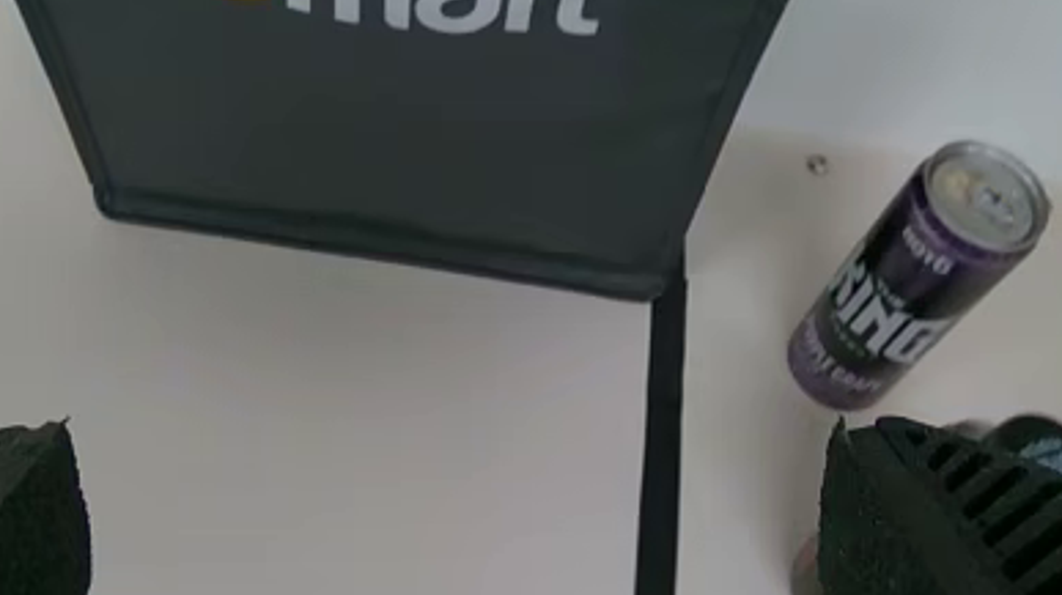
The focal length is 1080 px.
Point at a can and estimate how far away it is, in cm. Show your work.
Position in the image: (915, 278)
Endpoints: (868, 233), (956, 320)
Span in pixels = √((956 - 868)² + (320 - 233)²) = 124 px
True span ≈ 5.3 cm
Depth = focal length × true span / span in pixels = 1080 × 5.3 / 124 = 46.2 cm
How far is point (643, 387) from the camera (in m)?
0.548
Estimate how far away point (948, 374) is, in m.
0.579
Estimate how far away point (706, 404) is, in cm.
54.9
